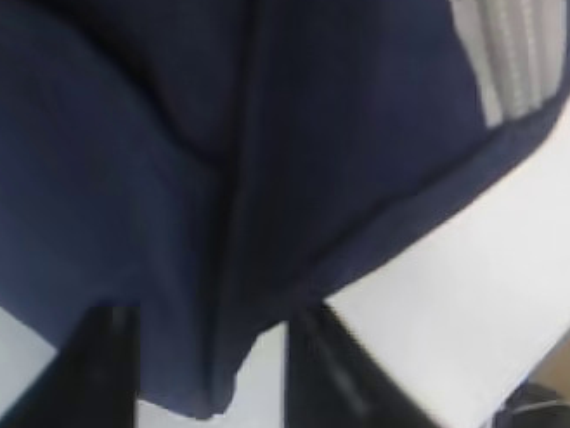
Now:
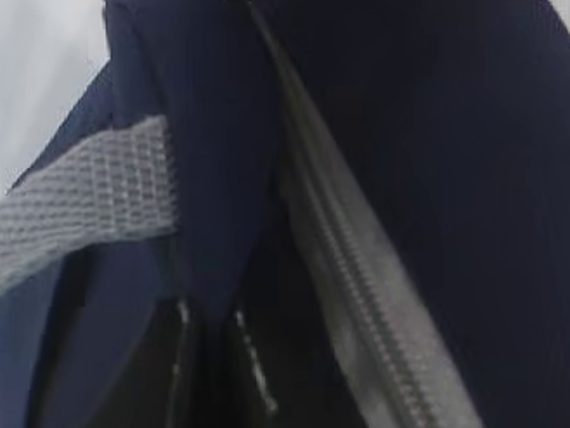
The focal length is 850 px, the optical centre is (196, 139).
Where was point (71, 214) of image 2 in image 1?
out of view
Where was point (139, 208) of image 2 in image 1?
out of view
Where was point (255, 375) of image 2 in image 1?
on the gripper
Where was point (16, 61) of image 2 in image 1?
out of view
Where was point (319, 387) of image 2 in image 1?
on the gripper
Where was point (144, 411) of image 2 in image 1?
on the gripper
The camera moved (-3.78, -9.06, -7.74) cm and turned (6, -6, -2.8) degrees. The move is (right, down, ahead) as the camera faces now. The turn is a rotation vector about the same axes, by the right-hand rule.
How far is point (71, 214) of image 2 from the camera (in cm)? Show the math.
Same point in image 1: out of view, so can't triangulate
Depth ≈ 11.7 cm
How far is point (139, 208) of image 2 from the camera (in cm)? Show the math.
Same point in image 1: out of view, so can't triangulate
Depth ≈ 11.4 cm
